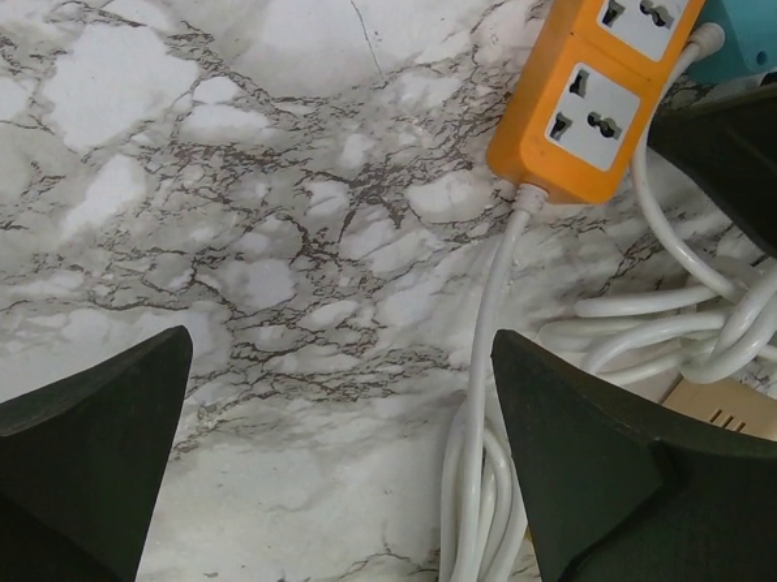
With pixel x increasing to the right, is the image centre's x minus the beige plug's x-coordinate negative or positive? Negative
In a top-bottom mirrored copy of this photo, which side shows the beige plug, right or left? Right
